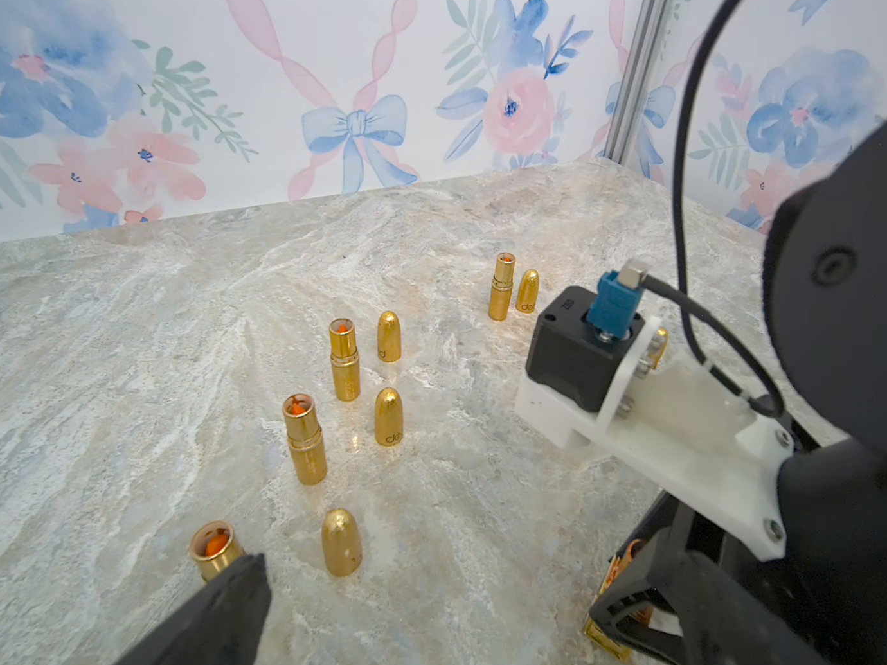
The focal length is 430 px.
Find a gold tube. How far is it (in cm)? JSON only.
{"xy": [303, 430], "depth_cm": 24.1}
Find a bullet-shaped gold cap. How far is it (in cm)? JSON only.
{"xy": [342, 537], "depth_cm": 21.5}
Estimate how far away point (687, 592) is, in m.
0.091
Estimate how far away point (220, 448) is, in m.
0.282
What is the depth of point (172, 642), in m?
0.067
